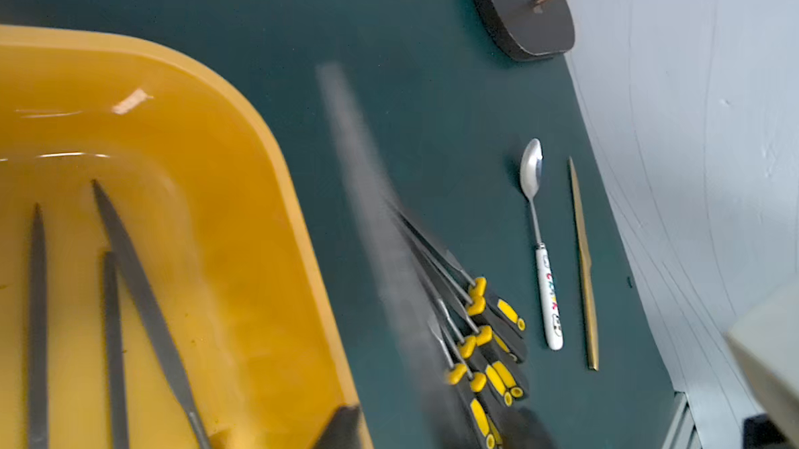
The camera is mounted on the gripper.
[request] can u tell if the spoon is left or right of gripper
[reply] That's right.
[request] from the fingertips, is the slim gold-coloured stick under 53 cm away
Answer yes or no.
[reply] yes
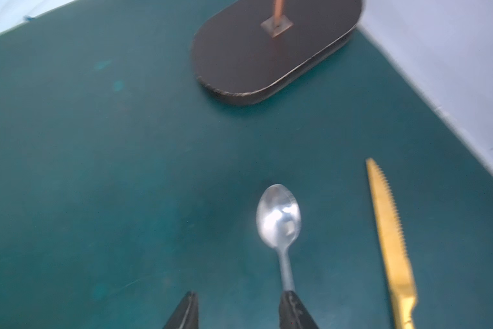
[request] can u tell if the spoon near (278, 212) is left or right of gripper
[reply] That's right.
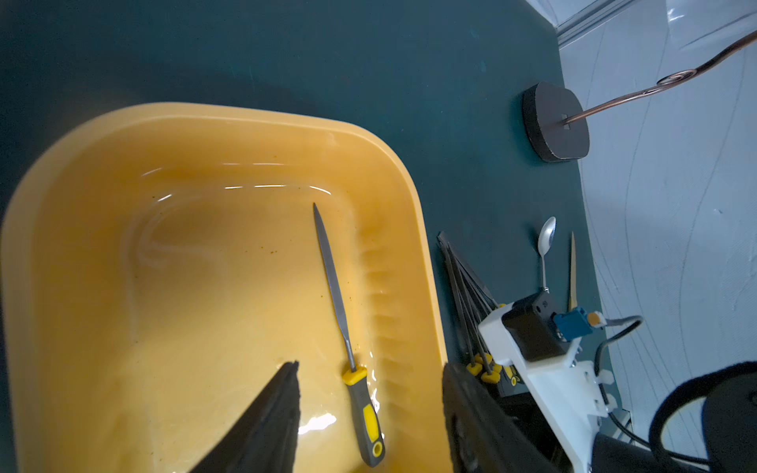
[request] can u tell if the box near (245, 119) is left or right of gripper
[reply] That's left.
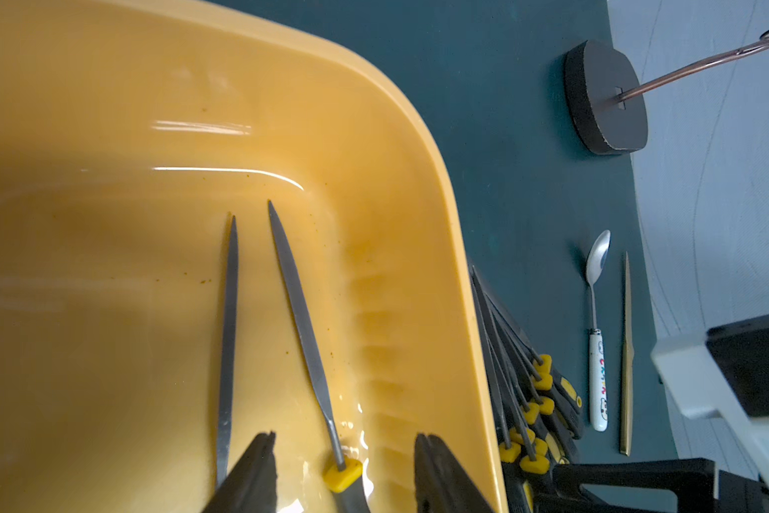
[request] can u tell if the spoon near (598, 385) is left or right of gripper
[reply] That's right.
